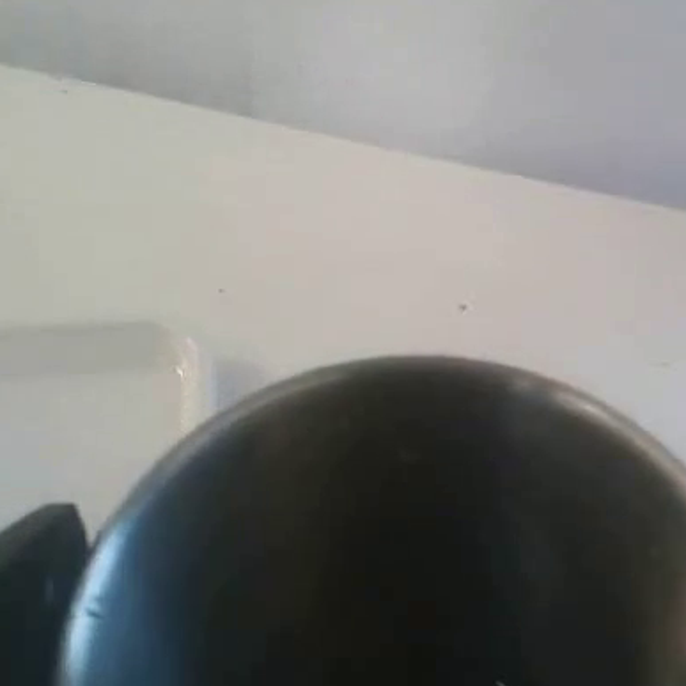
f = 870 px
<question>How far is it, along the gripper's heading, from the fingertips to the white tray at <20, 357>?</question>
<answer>roughly 196 mm</answer>
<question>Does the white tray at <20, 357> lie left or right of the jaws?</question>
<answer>left</answer>
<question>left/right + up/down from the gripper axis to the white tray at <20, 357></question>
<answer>left by 137 mm, then down by 34 mm</answer>
